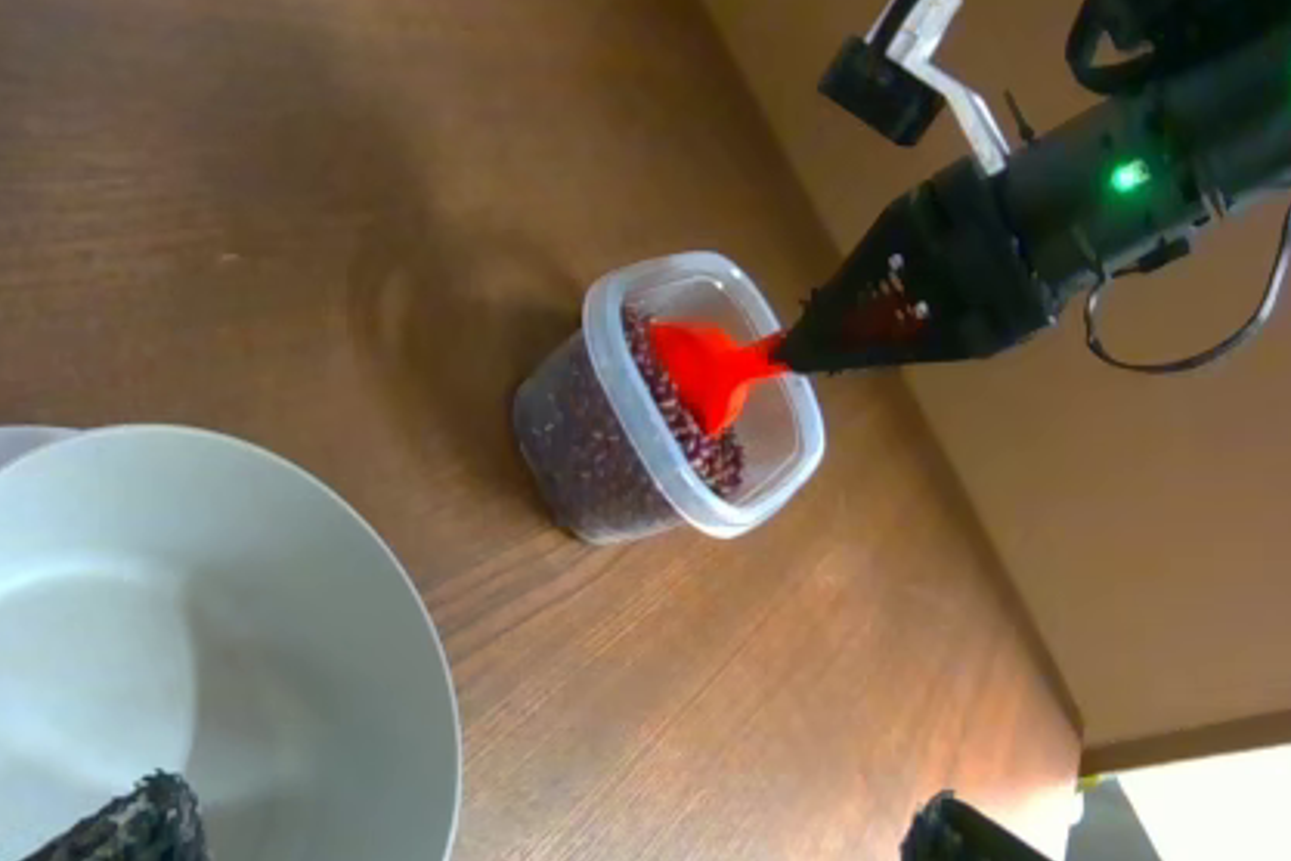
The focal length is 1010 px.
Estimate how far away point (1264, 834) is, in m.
2.139
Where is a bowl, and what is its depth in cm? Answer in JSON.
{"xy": [153, 611], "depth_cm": 23.3}
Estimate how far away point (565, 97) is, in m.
0.595
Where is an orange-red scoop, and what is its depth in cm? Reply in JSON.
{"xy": [710, 367], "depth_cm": 45.4}
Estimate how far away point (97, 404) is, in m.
0.291
